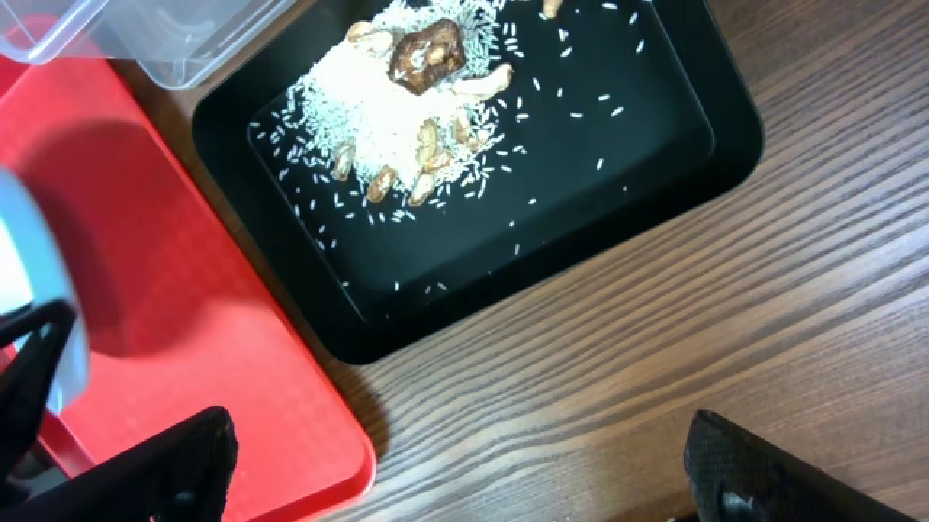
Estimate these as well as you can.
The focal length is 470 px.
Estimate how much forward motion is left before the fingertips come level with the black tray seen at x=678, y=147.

19.0 centimetres

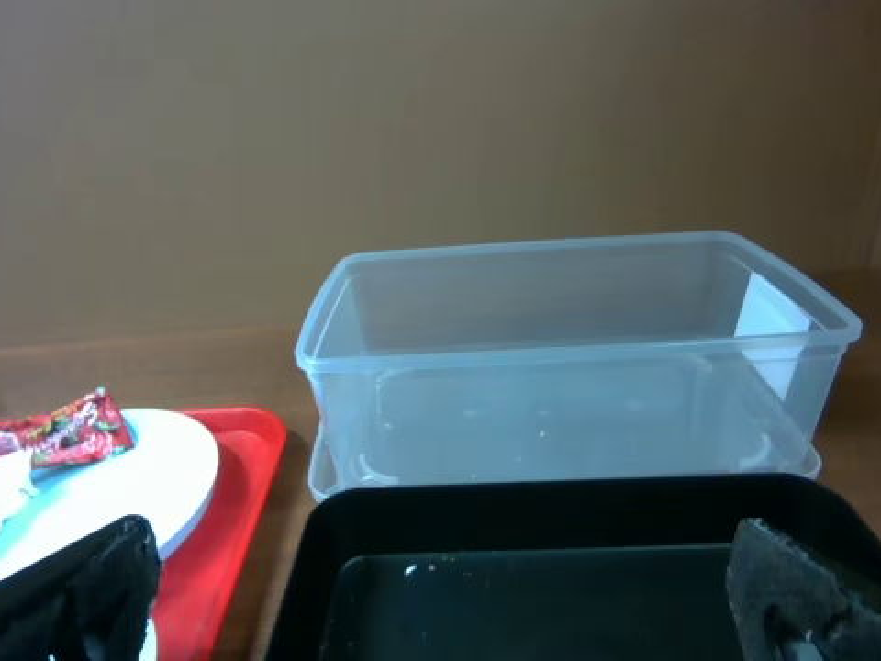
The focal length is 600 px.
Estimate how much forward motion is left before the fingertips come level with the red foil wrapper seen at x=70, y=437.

27.2 centimetres

